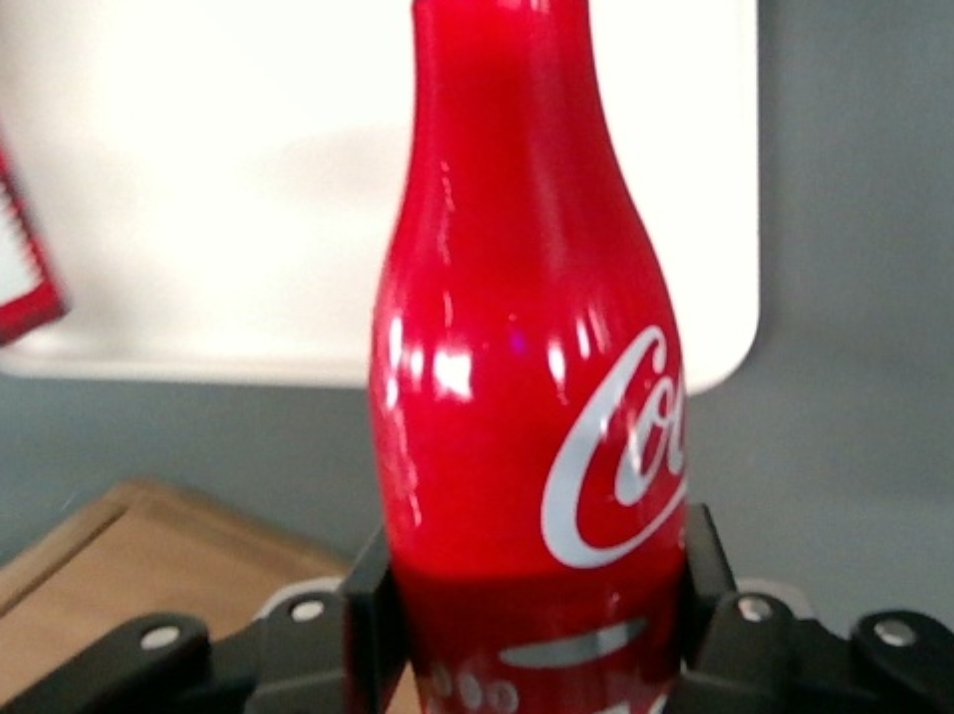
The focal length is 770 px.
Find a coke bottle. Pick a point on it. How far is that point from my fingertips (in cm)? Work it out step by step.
Where the fingertips would meet: pixel (541, 540), depth ≈ 15.5 cm
Coke bottle: pixel (525, 375), depth ≈ 9.9 cm
Forward = object depth − fingertip depth = 9.9 − 15.5 = -5.6 cm
Right of the fingertips ≈ 0.2 cm
Down from the fingertips ≈ -4.1 cm
Straight-line distance = √(forward² + right² + down²) = √((-5.6)² + 0.2² + (-4.1)²) = 6.9 cm
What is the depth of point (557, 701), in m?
0.112
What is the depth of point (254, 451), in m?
0.371
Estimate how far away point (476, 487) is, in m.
0.103
